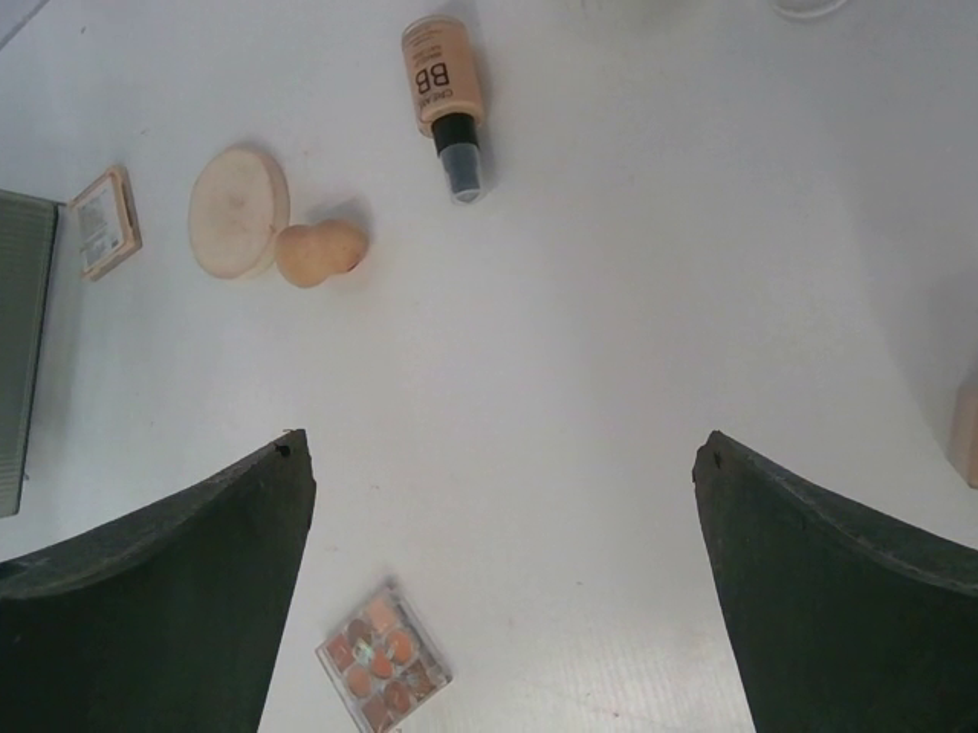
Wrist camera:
Q1. Which way along the image's horizontal axis does the round peach powder disc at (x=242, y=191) need to go to meet the tan bottle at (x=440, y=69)? Select left or right.
1) right
2) left
A1. 1

Q2. Horizontally in the image, which side of the square peach-framed palette is the gripper on?
1) right
2) left
A2. 1

Q3. Select down or up: on screen, which way is the round peach powder disc from the square peach-framed palette?
1) down
2) up
A3. 2

